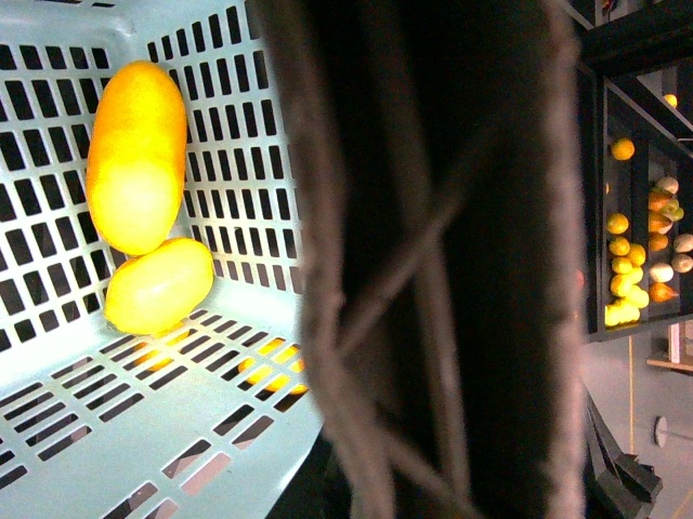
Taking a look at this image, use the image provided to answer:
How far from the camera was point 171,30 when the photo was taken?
0.28 m

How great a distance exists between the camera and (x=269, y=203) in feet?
0.94

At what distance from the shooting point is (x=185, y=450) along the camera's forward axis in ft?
0.71

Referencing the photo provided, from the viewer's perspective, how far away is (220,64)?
0.873 feet

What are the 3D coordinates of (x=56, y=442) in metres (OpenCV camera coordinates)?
(-0.154, 0.095, 0.228)

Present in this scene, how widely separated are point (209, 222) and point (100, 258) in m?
0.08

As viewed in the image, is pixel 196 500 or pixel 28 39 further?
pixel 28 39

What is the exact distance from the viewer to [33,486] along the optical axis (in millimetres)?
201

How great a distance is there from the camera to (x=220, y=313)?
0.33m

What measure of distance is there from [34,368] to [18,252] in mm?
76

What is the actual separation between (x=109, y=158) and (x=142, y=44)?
101mm

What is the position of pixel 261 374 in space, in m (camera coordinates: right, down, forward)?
(-0.051, 0.067, 0.264)

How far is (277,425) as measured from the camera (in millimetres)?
223

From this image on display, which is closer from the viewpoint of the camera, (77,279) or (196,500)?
(196,500)

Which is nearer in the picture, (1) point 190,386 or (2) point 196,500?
(2) point 196,500

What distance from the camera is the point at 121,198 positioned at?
0.25m

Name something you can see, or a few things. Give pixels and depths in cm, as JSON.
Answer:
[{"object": "yellow-orange mango", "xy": [135, 151], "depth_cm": 25.1}, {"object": "plumper lemon", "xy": [160, 283], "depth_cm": 28.8}]

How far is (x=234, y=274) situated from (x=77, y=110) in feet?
0.49
